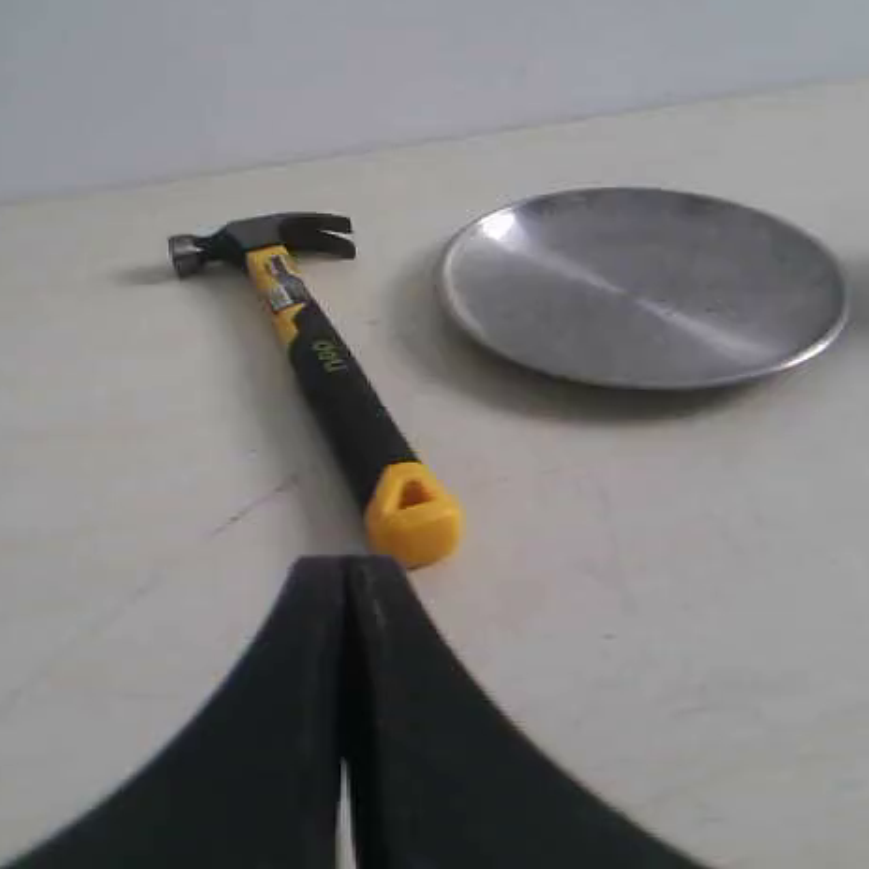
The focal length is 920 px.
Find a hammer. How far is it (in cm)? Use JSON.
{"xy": [319, 371], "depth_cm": 41.9}
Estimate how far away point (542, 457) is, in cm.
39.2
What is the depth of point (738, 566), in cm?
33.1
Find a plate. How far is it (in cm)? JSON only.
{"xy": [645, 285], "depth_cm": 49.6}
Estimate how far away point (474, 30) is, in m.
0.678
